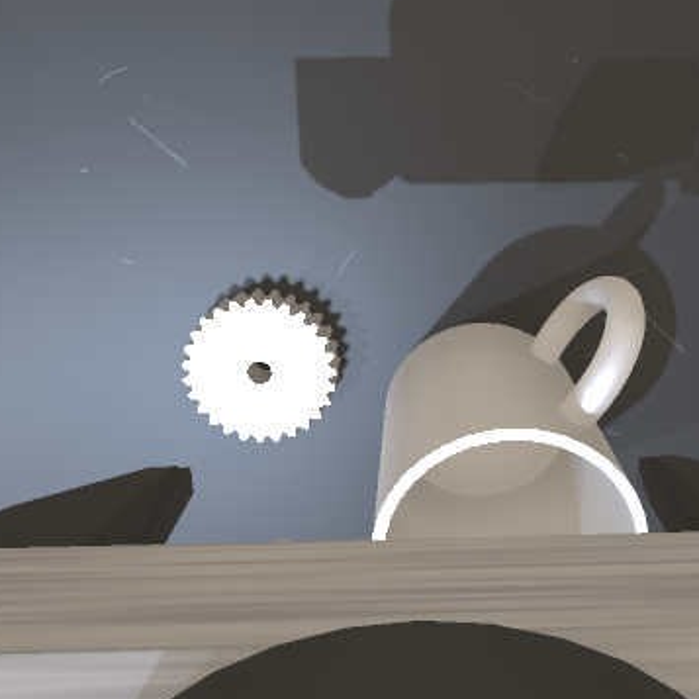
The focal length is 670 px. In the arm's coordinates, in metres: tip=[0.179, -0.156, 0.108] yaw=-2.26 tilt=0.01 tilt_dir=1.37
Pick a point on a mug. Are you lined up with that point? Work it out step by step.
Mug: pixel (512, 402)
Where the gripper would land: (415, 319)
Offset right in the picture ~ 0.025 m
Offset up in the picture ~ -0.002 m
Picture right, in the arm's axes = (cos(yaw), sin(yaw)) = (cos(-2.26), sin(-2.26)) = (-0.636, -0.772)
Picture up, in the arm's axes = (-sin(yaw), cos(yaw)) = (0.772, -0.636)
Move = offset right * picture right + offset up * picture up = 0.025 * (-0.636, -0.772) + (-0.002) * (0.772, -0.636) = (-0.017, -0.018) m
New position = tip + move = (0.179, -0.156) + (-0.017, -0.018) = (0.162, -0.174) m
Distance to move = sqrt((-0.017)**2 + (-0.018)**2) = 0.025 m
Lined up (within 0.02 m)? 0.025 >= 0.02, so no
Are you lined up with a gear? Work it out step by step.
Gear: pixel (255, 386)
Where the gripper would land: (415, 319)
Offset right in the picture ~ -0.055 m
Offset up in the picture ~ -0.020 m
Picture right, in the arm's axes = (cos(yaw), sin(yaw)) = (cos(-2.26), sin(-2.26)) = (-0.636, -0.772)
Picture up, in the arm's axes = (-sin(yaw), cos(yaw)) = (0.772, -0.636)
Move = offset right * picture right + offset up * picture up = -0.055 * (-0.636, -0.772) + (-0.020) * (0.772, -0.636) = (0.020, 0.055) m
New position = tip + move = (0.179, -0.156) + (0.020, 0.055) = (0.199, -0.101) m
Distance to move = sqrt(0.020**2 + 0.055**2) = 0.059 m
Lined up (within 0.02 m)? 0.059 >= 0.02, so no
